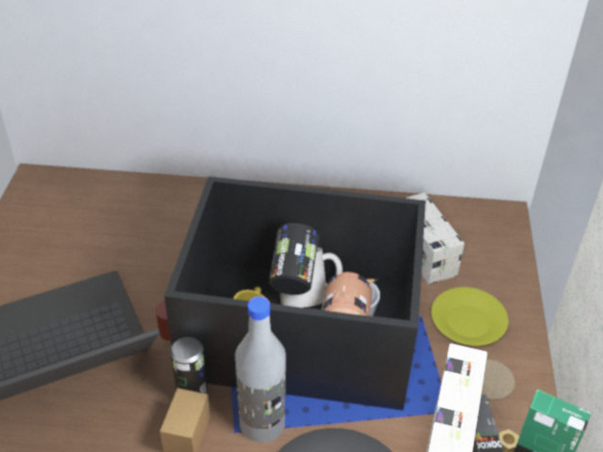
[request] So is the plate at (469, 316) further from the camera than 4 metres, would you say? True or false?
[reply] false
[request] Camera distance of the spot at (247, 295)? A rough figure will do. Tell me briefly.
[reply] 1.4 metres.
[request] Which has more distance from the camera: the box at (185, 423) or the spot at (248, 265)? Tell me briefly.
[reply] The farther one is the spot at (248, 265).
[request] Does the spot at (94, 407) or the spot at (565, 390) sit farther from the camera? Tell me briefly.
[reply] The spot at (565, 390), I'd say.
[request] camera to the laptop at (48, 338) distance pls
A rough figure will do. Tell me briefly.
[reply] 1.5 metres, roughly.
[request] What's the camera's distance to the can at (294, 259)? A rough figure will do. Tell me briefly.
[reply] 1.4 metres or so.
